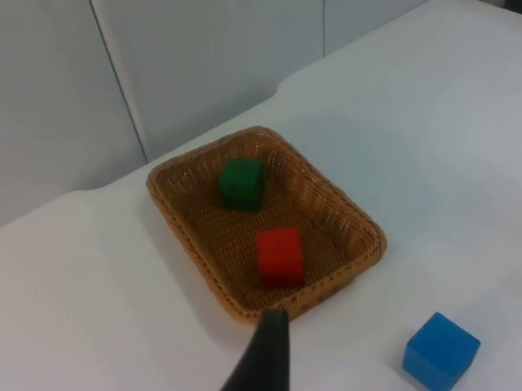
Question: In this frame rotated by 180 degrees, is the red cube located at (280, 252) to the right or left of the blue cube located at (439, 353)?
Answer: right

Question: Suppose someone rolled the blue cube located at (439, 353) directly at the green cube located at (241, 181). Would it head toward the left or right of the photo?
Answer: left

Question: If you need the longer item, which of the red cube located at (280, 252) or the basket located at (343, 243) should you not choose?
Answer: the red cube

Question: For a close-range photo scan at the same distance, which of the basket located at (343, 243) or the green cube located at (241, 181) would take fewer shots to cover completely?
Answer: the green cube

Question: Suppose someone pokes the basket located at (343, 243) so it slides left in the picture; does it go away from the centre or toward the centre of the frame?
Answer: toward the centre

